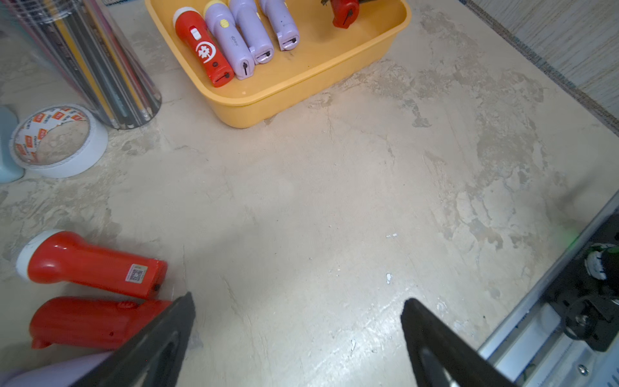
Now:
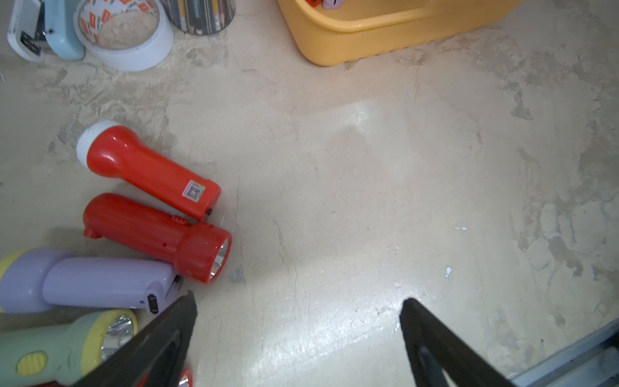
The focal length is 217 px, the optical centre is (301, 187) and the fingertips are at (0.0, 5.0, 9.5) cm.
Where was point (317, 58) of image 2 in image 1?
[237, 124]
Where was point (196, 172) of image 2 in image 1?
[140, 253]
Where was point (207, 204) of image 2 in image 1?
[151, 282]
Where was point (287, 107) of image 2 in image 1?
[219, 170]
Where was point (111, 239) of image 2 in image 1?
[60, 343]
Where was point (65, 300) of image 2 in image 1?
out of view
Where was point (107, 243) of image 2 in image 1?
[60, 346]
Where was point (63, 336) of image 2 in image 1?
out of view
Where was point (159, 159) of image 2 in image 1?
[101, 252]
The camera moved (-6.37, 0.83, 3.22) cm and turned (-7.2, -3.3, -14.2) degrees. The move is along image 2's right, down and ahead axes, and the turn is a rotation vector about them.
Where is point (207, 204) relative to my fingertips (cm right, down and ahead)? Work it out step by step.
Same point in image 1: (151, 282)
Lens distortion: small
With the camera's turn undone = (151, 282) rotated by (7.2, 3.3, 14.2) degrees = (159, 214)
Disparity in x = 159 - 207 = -48 px
Pixels from centre = 159 - 301 = -142 px
Depth = (focal length × move right - pixels from centre × move ahead) / disparity = (217 × (-6.37) - (-142) × 3.22) / (-48) = (-1382.29 - (-457.24)) / (-48) = -925.05 / (-48) = 19.3 cm
Right of the camera = (x - centre x) × depth / focal length = (207 - 301) × 19.3 / 217 = -8.4 cm
Down from the camera = (y - centre y) × depth / focal length = (204 - 187) × 19.3 / 217 = 1.5 cm
Offset = (right, down, depth) - fingertips = (-8.4, 1.5, 19.3) - (0.0, 5.0, 9.5) = (-8.4, -3.5, 9.8) cm
Between the fingers? no
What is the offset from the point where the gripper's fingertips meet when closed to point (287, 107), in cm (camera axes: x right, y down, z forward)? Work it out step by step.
Same point in image 1: (219, 170)
Lens distortion: small
With the camera's turn undone = (219, 170) rotated by (7.2, 3.3, 14.2) degrees = (241, 125)
Disparity in x = 241 - 287 = -46 px
Pixels from centre = 241 - 301 = -60 px
Depth = (focal length × move right - pixels from centre × move ahead) / disparity = (217 × (-6.37) - (-60) × 3.22) / (-46) = (-1382.29 - (-193.2)) / (-46) = -1189.09 / (-46) = 25.8 cm
Right of the camera ≈ -1.7 cm
Down from the camera ≈ -9.0 cm
Offset = (right, down, depth) - fingertips = (-1.7, -9.0, 25.8) - (0.0, 5.0, 9.5) = (-1.7, -14.0, 16.3) cm
Between the fingers? no
